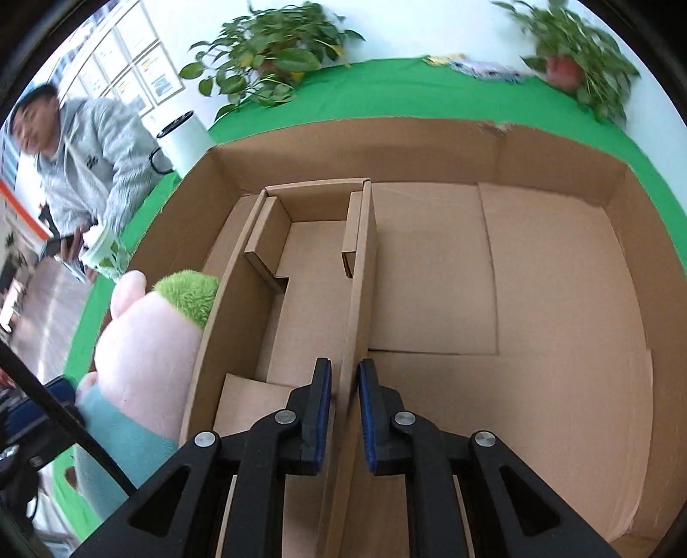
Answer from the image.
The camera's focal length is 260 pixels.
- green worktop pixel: (387, 99)
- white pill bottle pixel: No white pill bottle in view
